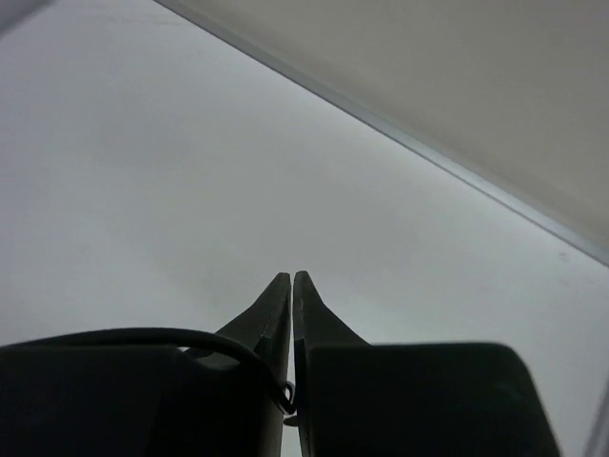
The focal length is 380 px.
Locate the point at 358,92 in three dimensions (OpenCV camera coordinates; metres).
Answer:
(0.088, -0.234, 0.633)

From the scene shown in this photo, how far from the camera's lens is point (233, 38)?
0.686 meters

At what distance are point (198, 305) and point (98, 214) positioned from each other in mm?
205

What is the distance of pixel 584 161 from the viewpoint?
0.482 metres

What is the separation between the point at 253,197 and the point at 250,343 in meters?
0.490

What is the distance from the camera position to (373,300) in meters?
0.509

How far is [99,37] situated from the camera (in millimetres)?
671

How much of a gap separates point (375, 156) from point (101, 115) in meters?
0.449

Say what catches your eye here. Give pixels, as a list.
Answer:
- thin black cable [143,335]

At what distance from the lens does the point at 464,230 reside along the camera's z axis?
1.817 ft

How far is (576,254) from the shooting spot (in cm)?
54.7

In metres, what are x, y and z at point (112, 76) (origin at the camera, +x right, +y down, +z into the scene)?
(-0.332, -0.265, 0.639)

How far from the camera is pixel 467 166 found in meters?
0.600

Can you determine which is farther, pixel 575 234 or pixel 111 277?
pixel 575 234

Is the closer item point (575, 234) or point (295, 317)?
point (295, 317)

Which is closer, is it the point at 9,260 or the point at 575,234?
the point at 9,260

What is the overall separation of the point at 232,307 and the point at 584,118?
0.491 meters

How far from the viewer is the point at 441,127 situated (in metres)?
0.585
